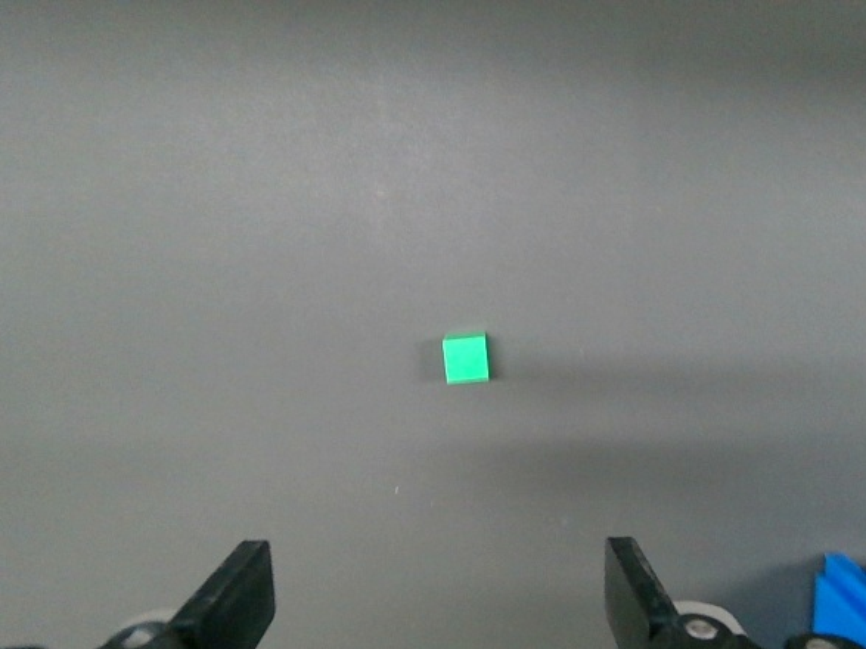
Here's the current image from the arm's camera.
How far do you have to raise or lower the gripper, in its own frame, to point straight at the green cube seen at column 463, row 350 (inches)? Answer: 1.7 in up.
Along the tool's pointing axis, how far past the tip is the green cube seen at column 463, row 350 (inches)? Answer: 13.0 in forward.
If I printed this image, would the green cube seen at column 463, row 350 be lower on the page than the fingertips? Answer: No.
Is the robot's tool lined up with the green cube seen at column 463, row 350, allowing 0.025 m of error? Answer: no
